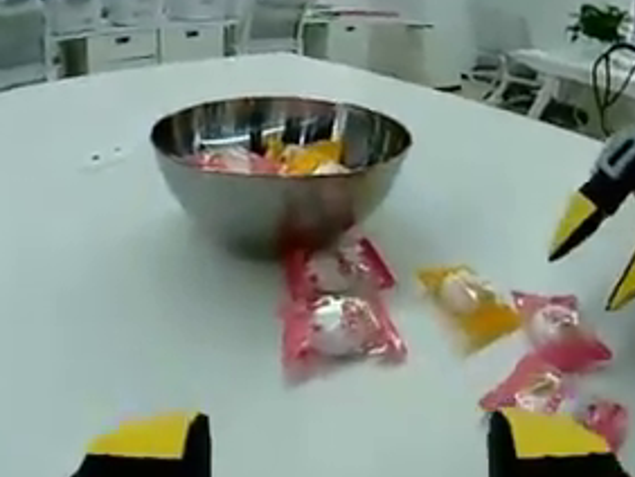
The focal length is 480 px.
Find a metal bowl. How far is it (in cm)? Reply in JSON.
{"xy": [257, 214], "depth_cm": 29.4}
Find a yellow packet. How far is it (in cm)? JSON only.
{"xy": [467, 300], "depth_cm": 29.6}
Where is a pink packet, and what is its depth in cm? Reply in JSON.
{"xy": [327, 329], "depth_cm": 25.9}
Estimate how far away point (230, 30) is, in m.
2.596
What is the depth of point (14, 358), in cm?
22.0
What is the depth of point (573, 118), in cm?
239.8
